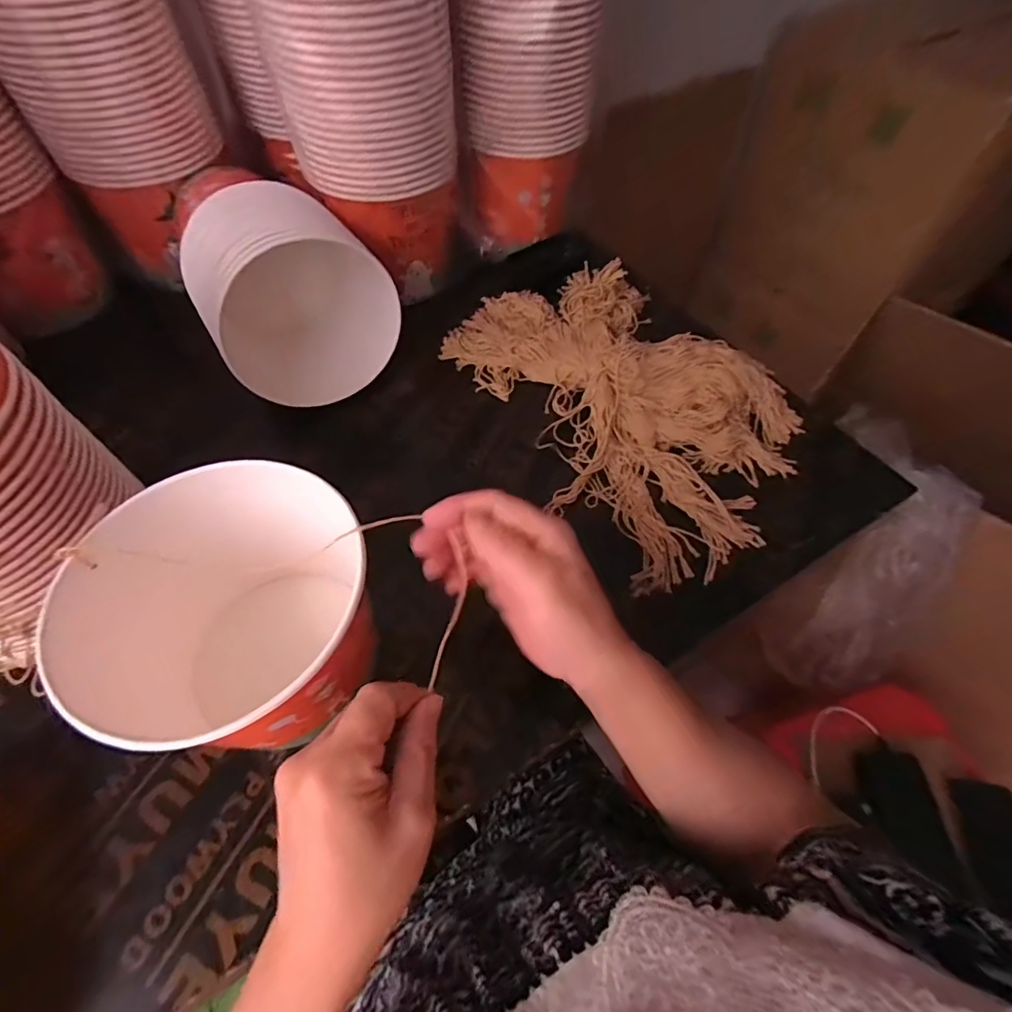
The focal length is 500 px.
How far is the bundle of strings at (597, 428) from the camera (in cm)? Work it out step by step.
Opposite edges: (505, 292), (765, 545)
Real span ≈ 37.0 cm
Apparent span = √((765 − 505)² + (545 − 292)²) = 363 px
Distance from the camera = focal length × real span / apparent span = 500 × 37.0 / 363 = 51.0 cm
